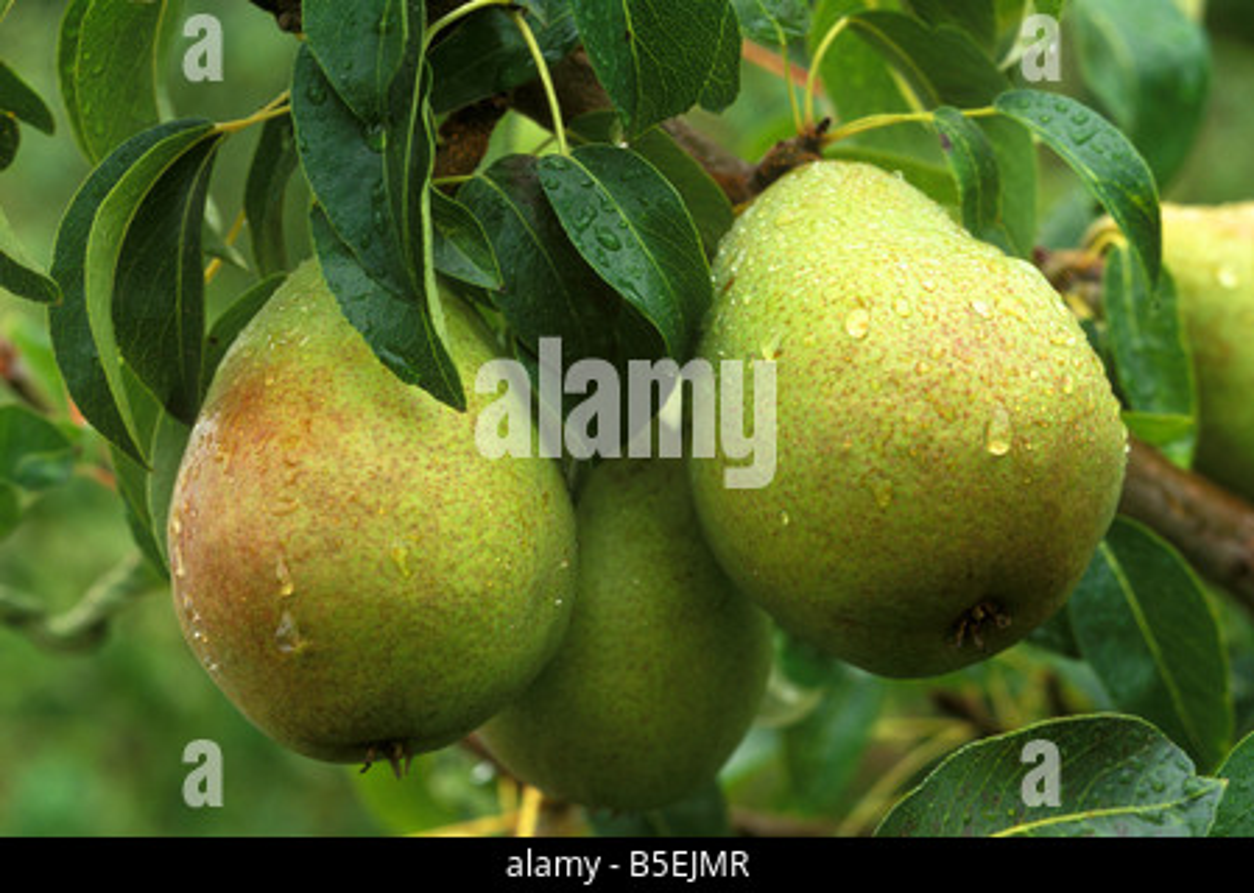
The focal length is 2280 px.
I'm wondering whether the green pear at [903, 425] is less wide than 2 inches.
Answer: nope
